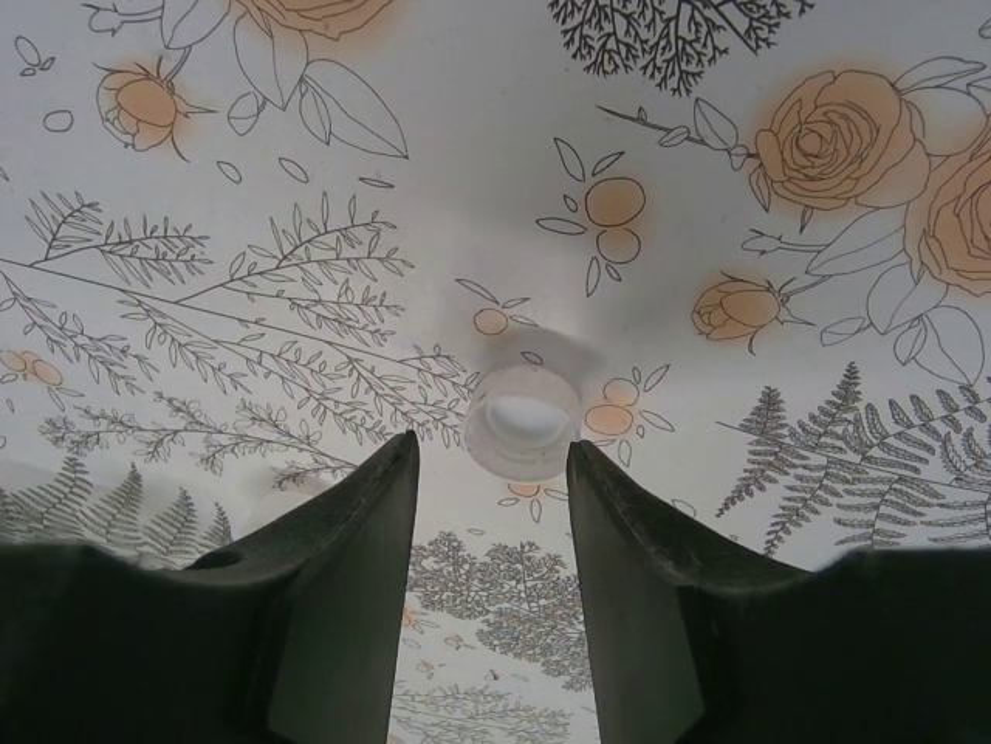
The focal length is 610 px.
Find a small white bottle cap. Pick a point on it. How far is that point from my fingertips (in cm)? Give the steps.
Where the fingertips would meet: pixel (491, 448), depth ~ 14.9 cm
Small white bottle cap: pixel (524, 411), depth ~ 16.0 cm
Ahead = object depth - fingertip depth = 16.0 - 14.9 = 1.1 cm
Right of the fingertips ~ 0.8 cm
Down from the fingertips ~ -0.8 cm
Straight-line distance = sqrt(ahead**2 + right**2 + down**2) = sqrt(1.1**2 + 0.8**2 + (-0.8)**2) = 1.6 cm
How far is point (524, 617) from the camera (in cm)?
22.9
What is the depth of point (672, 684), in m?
0.06
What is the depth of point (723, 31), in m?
0.11
